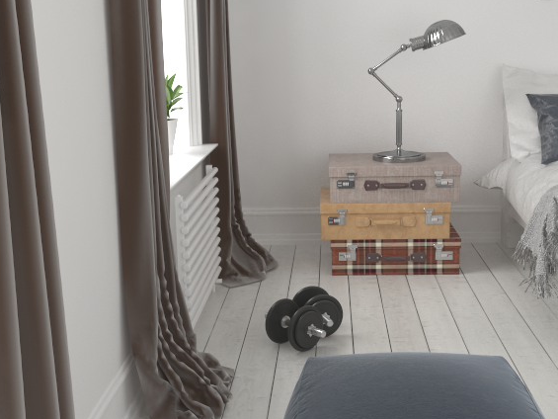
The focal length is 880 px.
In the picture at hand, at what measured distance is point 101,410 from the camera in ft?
7.86

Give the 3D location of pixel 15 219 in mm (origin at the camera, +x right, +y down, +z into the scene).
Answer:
(-410, 16, 1366)

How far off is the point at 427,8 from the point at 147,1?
2.44 m

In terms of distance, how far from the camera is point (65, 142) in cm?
213

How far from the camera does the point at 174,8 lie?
4.08 meters

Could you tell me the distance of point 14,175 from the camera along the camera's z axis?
1353mm

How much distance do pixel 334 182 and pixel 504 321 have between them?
3.68 ft

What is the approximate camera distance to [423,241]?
4340 mm

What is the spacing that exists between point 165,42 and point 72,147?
202cm

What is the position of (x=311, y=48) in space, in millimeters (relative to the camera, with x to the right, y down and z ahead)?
(183, -898, 4892)

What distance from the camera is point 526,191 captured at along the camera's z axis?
4.10 metres

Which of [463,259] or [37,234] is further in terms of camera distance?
[463,259]

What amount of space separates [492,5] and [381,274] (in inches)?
64.5

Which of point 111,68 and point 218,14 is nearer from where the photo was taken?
point 111,68

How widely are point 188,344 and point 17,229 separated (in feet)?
5.07

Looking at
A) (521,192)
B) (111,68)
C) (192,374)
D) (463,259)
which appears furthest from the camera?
(463,259)

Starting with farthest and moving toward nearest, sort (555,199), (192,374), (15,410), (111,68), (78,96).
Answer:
(555,199) > (192,374) > (111,68) > (78,96) > (15,410)

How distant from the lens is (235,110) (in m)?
4.98

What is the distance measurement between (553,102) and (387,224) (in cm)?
106

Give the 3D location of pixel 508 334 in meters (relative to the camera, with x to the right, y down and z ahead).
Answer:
(0.91, 0.50, 3.48)

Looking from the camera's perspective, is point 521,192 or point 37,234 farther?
point 521,192

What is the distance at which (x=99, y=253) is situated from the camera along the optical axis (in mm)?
2426

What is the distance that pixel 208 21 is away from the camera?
4.23 meters
